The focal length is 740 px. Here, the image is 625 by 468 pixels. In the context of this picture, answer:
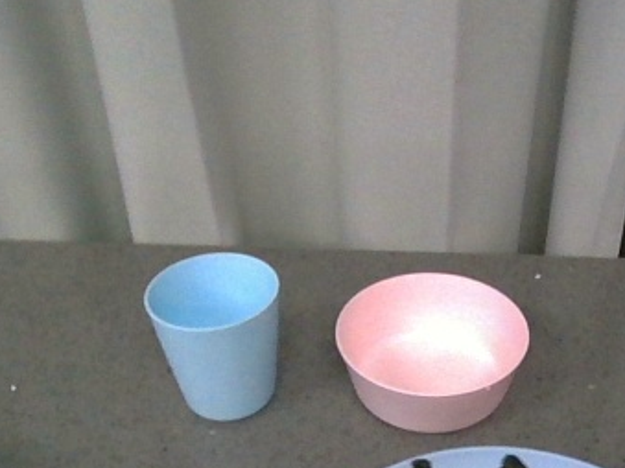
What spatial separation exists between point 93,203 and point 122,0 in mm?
203

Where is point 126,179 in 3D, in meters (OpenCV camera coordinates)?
(-0.148, -0.042, 0.621)

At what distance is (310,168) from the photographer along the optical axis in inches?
24.00

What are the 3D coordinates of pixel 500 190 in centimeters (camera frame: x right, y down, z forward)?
(15.1, -3.5, 58.5)

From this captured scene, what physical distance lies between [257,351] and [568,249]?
30.0 centimetres

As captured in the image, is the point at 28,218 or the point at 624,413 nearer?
the point at 624,413

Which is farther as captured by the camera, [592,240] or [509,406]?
[592,240]

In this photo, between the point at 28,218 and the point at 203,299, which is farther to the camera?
the point at 28,218

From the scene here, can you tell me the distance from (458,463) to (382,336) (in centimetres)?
13.6

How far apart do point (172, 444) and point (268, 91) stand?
27.5 centimetres

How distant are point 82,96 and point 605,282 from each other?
1.448 feet

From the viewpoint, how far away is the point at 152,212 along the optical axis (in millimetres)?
635

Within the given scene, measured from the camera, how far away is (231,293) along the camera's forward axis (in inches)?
18.58

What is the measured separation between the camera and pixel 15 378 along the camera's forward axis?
1.680 ft

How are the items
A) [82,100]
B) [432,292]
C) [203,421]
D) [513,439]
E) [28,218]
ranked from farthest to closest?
[28,218], [82,100], [432,292], [203,421], [513,439]

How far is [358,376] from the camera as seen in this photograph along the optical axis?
16.90 inches

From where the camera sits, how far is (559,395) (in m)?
0.455

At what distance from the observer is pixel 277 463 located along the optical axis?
42.5 cm

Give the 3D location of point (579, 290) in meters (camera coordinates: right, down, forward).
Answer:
(0.210, 0.044, 0.559)

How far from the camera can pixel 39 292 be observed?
60.3cm

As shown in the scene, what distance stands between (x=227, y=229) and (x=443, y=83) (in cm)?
22.7

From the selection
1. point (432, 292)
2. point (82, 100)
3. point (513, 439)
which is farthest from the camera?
point (82, 100)

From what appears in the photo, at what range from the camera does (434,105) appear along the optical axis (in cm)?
53.2
